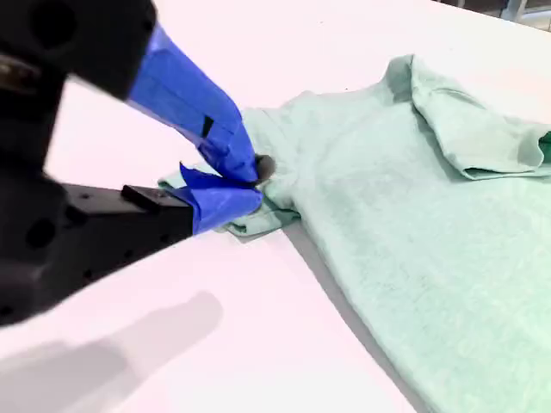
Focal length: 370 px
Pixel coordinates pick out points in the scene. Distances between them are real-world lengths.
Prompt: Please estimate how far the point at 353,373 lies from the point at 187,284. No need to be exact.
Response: 3 inches.

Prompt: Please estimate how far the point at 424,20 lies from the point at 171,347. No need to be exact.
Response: 24 inches.

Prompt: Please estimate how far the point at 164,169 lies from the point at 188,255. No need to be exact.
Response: 3 inches.

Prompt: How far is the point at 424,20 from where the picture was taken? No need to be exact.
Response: 22 inches.

